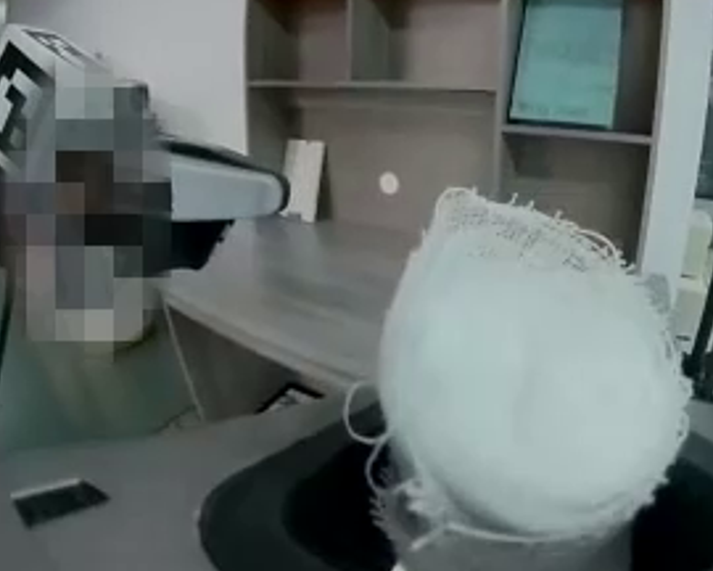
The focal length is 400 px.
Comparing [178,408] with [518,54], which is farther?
[178,408]

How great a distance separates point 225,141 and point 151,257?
1065mm

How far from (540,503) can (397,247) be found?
2.634 feet

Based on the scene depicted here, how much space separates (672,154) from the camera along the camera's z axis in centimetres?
51.1

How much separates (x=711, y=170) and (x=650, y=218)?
9.784 ft

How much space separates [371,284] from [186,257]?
458mm

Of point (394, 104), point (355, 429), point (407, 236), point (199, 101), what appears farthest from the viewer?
point (199, 101)

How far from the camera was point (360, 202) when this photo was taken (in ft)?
3.235

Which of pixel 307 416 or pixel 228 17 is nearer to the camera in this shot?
pixel 307 416

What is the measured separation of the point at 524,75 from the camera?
551 mm

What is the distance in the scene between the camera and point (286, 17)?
2.891ft

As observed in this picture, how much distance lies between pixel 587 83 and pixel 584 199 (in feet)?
0.781

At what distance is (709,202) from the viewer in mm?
2347

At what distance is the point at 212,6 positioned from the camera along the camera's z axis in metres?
1.060

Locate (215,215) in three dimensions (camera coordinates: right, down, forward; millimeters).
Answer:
(-82, -37, 238)

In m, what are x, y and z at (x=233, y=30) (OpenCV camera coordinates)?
(-0.399, -0.690, 1.040)

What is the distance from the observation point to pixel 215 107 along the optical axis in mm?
1203

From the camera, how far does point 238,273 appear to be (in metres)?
0.794

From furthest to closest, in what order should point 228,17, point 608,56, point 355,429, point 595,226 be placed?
1. point 228,17
2. point 595,226
3. point 608,56
4. point 355,429

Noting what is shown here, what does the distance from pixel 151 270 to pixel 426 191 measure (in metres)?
0.671

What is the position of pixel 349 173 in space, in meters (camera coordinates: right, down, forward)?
(-0.024, -0.268, 0.969)

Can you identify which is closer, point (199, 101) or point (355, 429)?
point (355, 429)

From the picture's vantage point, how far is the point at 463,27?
654mm
